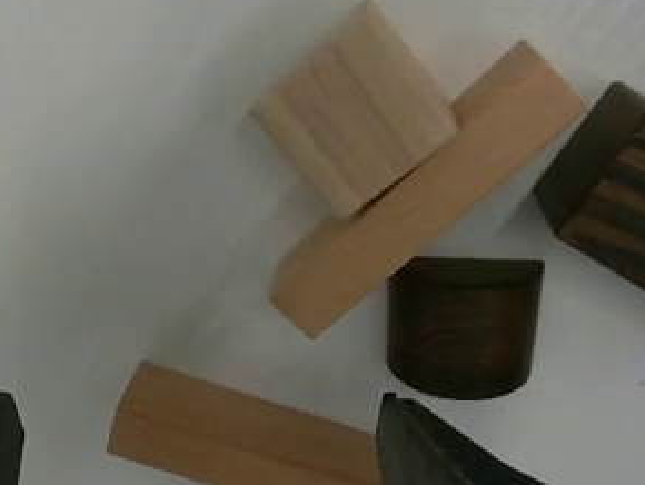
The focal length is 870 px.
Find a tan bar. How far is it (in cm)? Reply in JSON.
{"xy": [247, 448], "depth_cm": 21.1}
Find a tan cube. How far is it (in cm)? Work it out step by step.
Location: (354, 110)
Opposite edges: (292, 162), (416, 61)
Apparent size = √((416 − 292)² + (162 − 61)²) = 160 px
Actual size ≈ 3.0 cm
Distance = focal length × actual size ÷ apparent size = 870 × 3.0 ÷ 160 = 16.3 cm
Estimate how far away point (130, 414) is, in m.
0.212
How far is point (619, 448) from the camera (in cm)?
22.0
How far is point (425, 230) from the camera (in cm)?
18.0
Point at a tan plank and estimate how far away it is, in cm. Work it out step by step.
Location: (425, 212)
Opposite edges: (288, 318), (558, 72)
Apparent size = √((558 − 288)² + (318 − 72)²) = 365 px
Actual size ≈ 7.3 cm
Distance = focal length × actual size ÷ apparent size = 870 × 7.3 ÷ 365 = 17.4 cm
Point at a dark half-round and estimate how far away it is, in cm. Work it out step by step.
Location: (465, 325)
Opposite edges: (388, 325), (535, 331)
Apparent size = √((535 − 388)² + (331 − 325)²) = 147 px
Actual size ≈ 3.3 cm
Distance = focal length × actual size ÷ apparent size = 870 × 3.3 ÷ 147 = 19.5 cm
